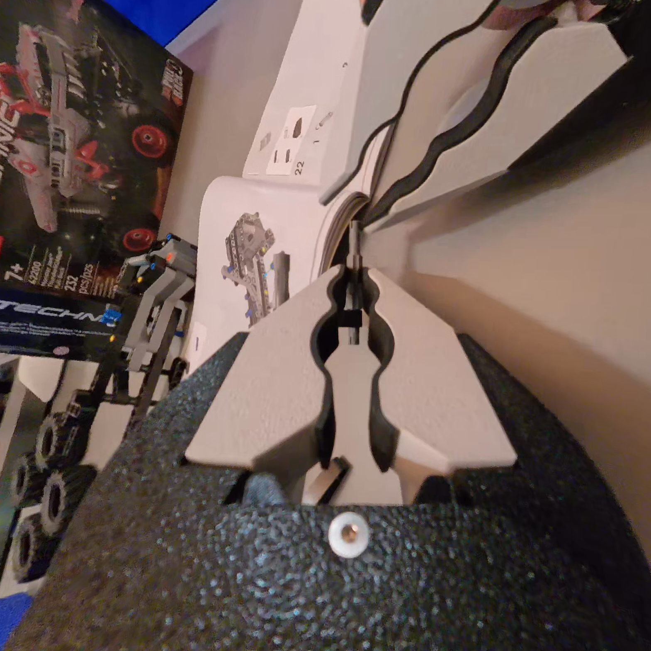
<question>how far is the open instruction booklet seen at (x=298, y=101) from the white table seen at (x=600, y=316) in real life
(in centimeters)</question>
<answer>23.6cm</answer>
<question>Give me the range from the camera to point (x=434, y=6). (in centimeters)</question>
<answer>8.5cm</answer>
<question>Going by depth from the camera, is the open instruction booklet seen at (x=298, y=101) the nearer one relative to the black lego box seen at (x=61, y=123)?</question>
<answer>yes</answer>
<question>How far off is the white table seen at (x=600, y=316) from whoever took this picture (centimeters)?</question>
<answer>11.6cm</answer>
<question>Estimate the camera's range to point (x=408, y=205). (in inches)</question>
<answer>5.0in</answer>
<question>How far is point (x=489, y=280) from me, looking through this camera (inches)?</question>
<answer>5.6in</answer>
